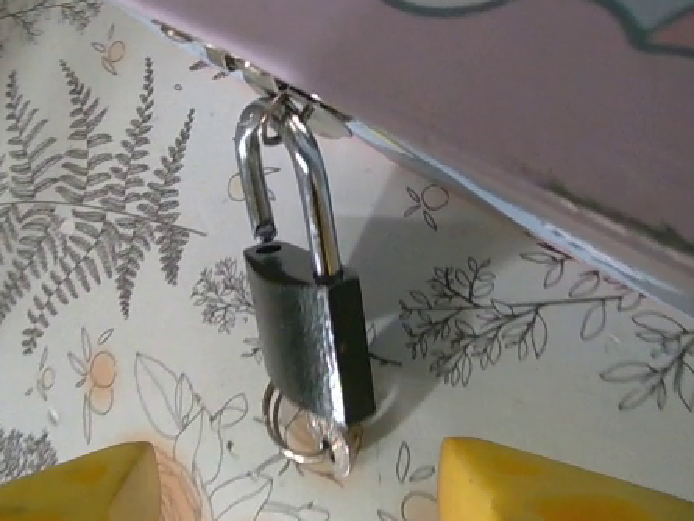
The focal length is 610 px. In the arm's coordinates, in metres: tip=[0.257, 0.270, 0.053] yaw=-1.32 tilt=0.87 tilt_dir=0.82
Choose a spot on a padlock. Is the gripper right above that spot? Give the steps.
Padlock: at (306, 295)
Spot straight below the gripper: (399, 453)
Offset right in the picture ≈ -0.001 m
Offset up in the picture ≈ 0.028 m
Picture right, in the arm's axes = (cos(yaw), sin(yaw)) = (cos(-1.32), sin(-1.32)) = (0.248, -0.969)
Picture up, in the arm's axes = (-sin(yaw), cos(yaw)) = (0.969, 0.248)
Move = offset right × picture right + offset up × picture up = -0.001 × (0.248, -0.969) + 0.028 × (0.969, 0.248) = (0.027, 0.008) m
Target = tip + move = (0.257, 0.270) + (0.027, 0.008) = (0.284, 0.278) m
Distance to move = √(0.027² + 0.008²) = 0.028 m
Lined up (within 0.02 m)? 0.028 ≥ 0.02, so no
